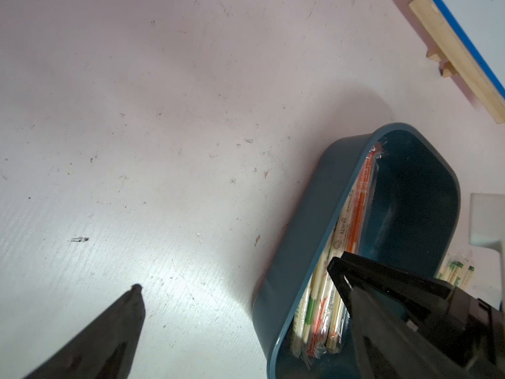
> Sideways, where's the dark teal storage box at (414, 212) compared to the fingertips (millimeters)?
right 214 mm
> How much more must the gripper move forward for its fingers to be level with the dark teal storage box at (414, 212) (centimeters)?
roughly 16.5 cm
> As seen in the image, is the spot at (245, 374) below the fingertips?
yes
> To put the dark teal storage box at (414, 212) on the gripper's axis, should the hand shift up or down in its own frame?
down
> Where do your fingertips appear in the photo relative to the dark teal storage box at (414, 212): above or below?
below
